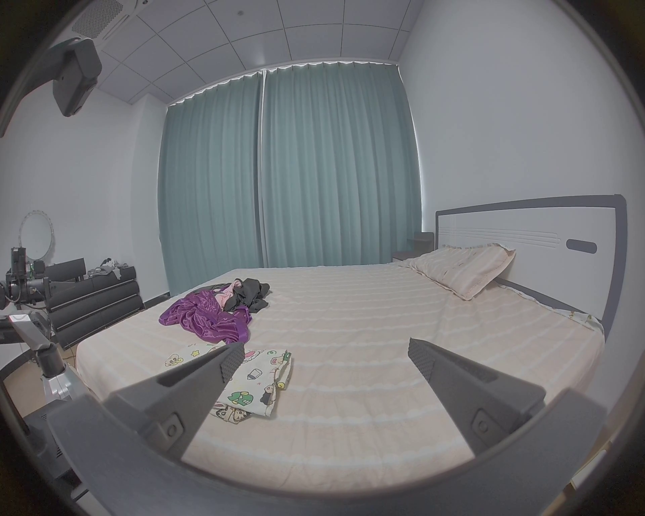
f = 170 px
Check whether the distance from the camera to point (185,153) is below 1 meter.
no
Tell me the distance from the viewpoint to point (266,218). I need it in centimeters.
about 176.6 centimeters
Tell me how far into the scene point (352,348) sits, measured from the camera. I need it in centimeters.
about 44.4 centimeters
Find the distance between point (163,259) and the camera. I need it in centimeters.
about 189.7 centimeters
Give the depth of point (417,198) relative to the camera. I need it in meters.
about 1.683 meters
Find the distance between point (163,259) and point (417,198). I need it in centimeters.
about 332.0 centimeters
